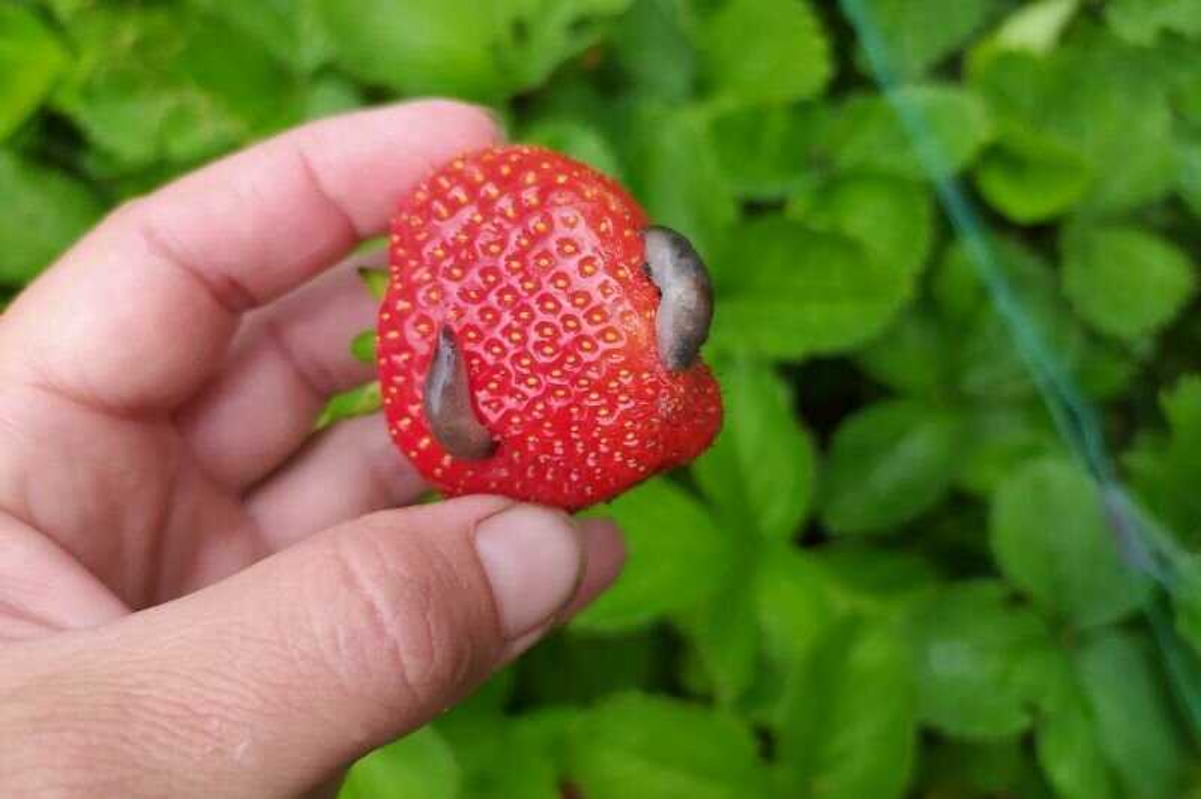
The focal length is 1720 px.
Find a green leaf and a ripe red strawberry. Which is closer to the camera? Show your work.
Green leaf: at (802, 292), depth ≈ 28.3 cm
Ripe red strawberry: at (541, 332), depth ≈ 21.4 cm
Compare the depths: 21.4 < 28.3
Answer: ripe red strawberry
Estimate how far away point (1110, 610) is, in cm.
26.9
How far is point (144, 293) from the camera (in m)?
0.25
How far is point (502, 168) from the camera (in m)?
0.22
